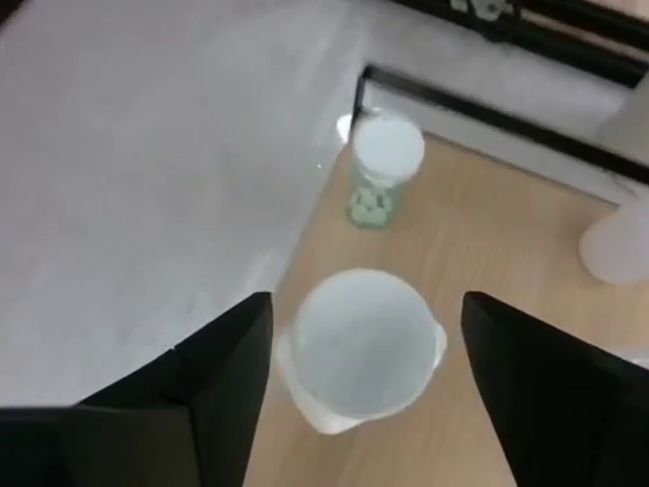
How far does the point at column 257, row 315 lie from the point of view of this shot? The depth is 90 millimeters.
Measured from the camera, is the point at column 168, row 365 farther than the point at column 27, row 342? No
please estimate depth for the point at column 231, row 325 86 millimeters from the camera.
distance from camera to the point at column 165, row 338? I'd estimate 339 millimeters.
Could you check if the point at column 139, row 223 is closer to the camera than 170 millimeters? No
